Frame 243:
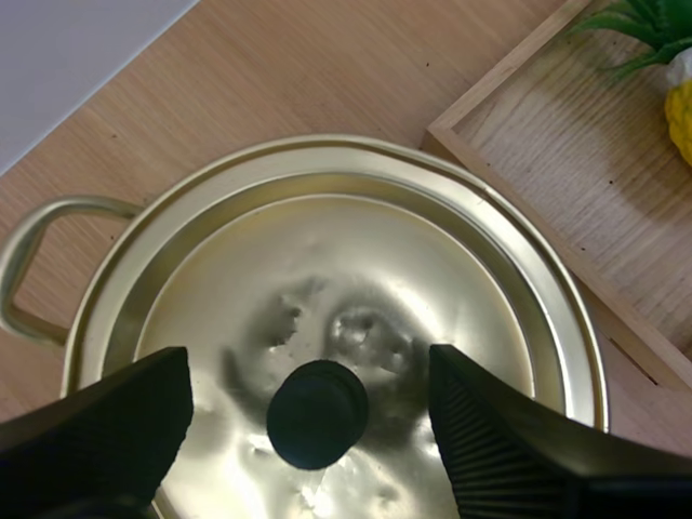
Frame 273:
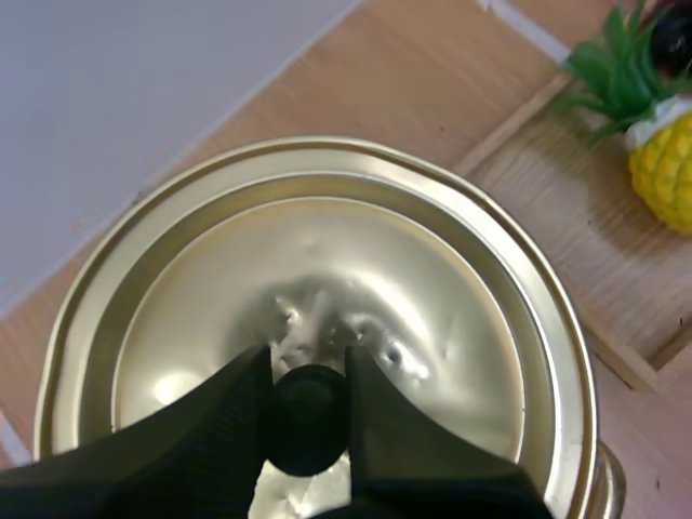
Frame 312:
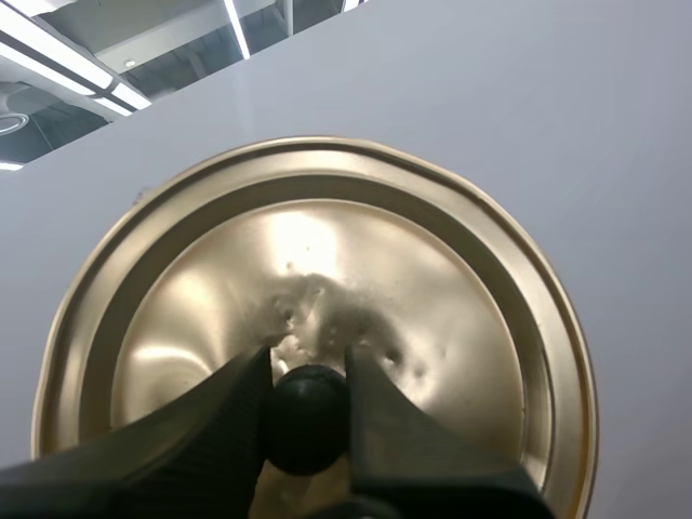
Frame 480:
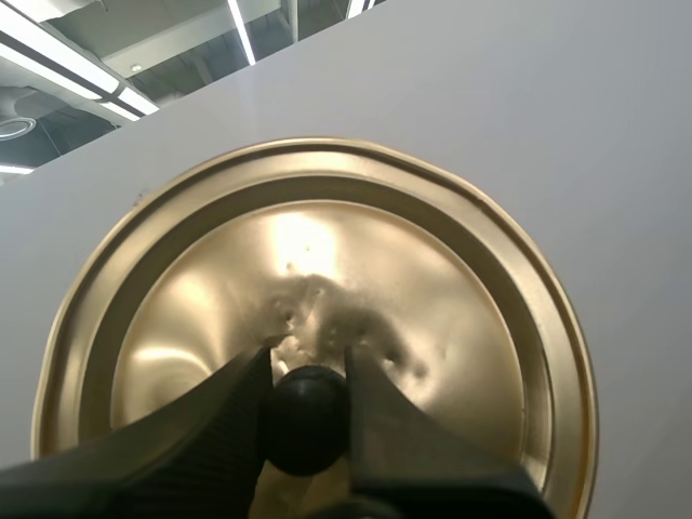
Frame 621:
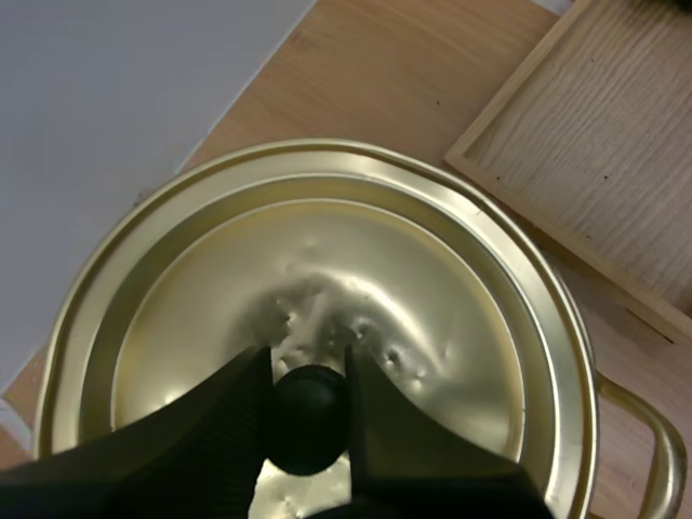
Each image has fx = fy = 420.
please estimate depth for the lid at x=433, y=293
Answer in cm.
14.1 centimetres
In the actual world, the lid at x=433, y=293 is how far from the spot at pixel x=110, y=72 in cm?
31.5 centimetres
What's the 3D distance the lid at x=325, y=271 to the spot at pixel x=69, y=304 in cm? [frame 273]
8.3 centimetres
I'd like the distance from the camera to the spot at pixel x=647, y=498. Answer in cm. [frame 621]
14.6 centimetres
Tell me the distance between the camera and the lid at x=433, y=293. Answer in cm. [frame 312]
13.9 centimetres
